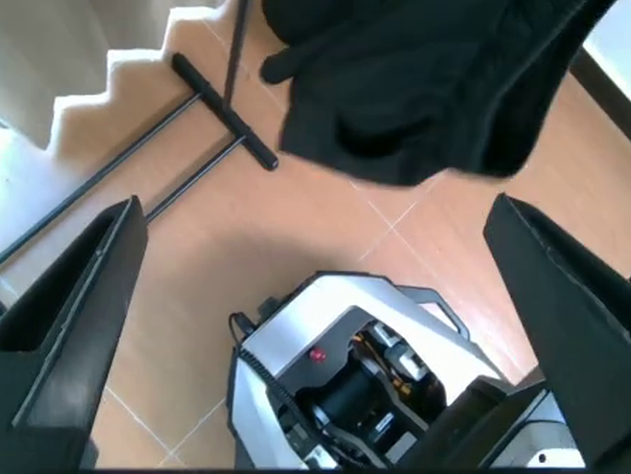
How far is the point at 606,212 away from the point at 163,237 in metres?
1.313

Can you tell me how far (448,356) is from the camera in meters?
1.035

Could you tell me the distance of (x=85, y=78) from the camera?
3.269 feet

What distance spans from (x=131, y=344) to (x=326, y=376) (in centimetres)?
49.4

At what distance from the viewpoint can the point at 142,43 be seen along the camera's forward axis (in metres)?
1.101

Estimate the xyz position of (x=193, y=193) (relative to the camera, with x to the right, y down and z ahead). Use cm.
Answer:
(-31.8, -11.3, 117.7)

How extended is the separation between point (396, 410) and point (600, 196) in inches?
38.32

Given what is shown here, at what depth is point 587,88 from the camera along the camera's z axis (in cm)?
149.2

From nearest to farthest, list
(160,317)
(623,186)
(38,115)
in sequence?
(38,115) < (160,317) < (623,186)

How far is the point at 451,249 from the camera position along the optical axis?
4.345 ft

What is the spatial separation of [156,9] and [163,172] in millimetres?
381

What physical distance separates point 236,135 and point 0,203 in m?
0.596

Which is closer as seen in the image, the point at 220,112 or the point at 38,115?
the point at 38,115

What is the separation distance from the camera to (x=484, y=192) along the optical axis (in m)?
1.370

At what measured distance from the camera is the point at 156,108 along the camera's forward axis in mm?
1170

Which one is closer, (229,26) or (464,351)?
(464,351)

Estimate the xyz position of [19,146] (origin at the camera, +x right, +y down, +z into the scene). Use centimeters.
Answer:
(-72.4, -22.1, 107.0)

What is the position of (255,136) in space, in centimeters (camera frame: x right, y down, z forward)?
(-15.8, -26.4, 119.8)

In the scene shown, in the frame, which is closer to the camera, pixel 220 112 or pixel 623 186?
pixel 220 112

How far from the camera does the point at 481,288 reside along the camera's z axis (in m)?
1.329

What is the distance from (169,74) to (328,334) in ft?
2.579

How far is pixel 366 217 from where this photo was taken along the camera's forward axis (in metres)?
1.279

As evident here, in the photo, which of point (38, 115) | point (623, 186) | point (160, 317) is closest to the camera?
point (38, 115)
